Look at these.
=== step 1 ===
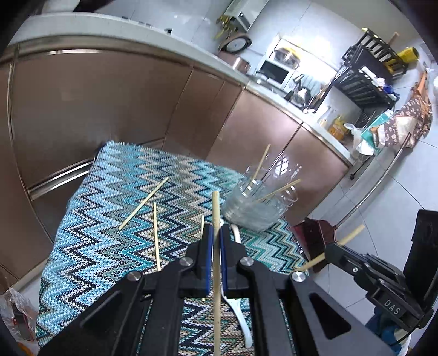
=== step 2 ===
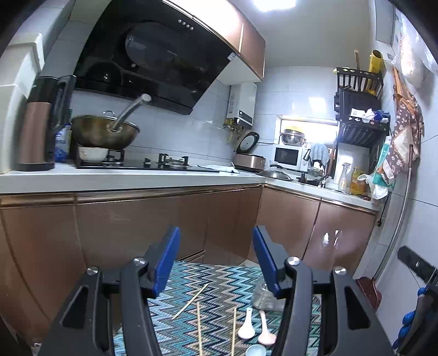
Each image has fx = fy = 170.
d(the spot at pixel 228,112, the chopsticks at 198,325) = 66 inches
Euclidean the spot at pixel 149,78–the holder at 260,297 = 44 inches
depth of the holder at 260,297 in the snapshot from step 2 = 16 inches
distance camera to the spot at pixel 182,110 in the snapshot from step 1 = 25 inches
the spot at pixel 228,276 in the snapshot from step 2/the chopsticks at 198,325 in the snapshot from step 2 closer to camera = the chopsticks at 198,325 in the snapshot from step 2
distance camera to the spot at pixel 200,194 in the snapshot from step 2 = 28 inches
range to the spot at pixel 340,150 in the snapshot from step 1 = 34 inches
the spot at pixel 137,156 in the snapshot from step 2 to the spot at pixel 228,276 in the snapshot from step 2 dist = 35 inches
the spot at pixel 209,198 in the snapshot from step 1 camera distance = 17 inches
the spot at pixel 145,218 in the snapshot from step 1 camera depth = 12 inches
